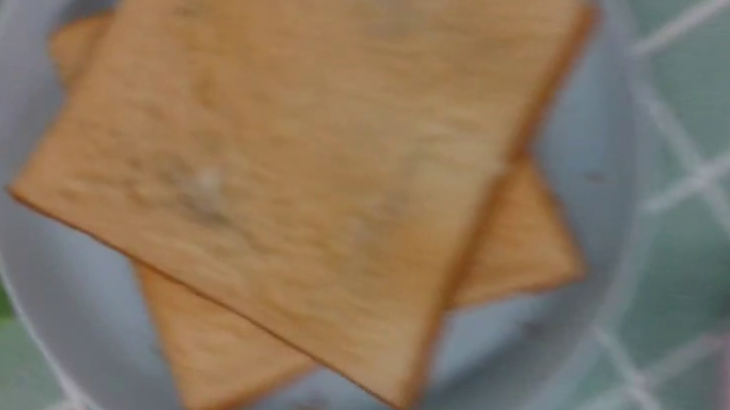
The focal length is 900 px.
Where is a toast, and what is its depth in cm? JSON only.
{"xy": [286, 139], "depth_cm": 23.7}
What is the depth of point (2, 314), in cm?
26.6
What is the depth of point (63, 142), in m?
0.24
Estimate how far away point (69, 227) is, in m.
0.26
